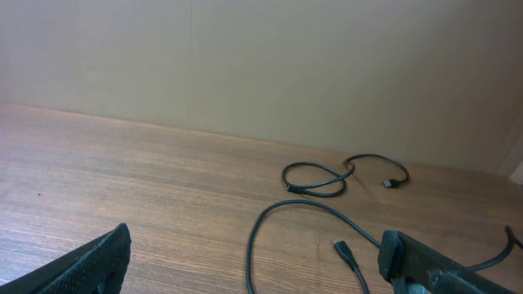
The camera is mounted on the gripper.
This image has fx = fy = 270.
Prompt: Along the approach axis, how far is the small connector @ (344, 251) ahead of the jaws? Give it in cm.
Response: 17.9

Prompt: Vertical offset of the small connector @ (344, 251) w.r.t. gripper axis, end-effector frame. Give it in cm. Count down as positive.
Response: +19.1

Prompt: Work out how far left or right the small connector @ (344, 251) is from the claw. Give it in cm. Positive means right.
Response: +10.8

